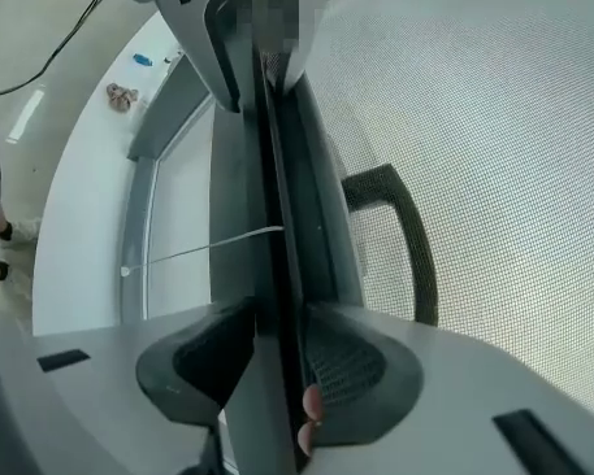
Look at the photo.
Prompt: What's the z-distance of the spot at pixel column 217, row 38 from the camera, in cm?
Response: 8.1 cm.

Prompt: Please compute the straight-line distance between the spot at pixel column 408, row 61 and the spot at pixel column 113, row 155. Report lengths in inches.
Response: 34.7 in.

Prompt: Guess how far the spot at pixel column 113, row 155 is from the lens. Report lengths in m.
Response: 0.502 m.

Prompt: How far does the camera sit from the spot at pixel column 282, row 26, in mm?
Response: 89 mm.

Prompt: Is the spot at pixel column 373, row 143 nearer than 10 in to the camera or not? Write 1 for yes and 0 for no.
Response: 1

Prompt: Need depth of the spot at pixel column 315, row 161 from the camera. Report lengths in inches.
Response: 4.6 in.

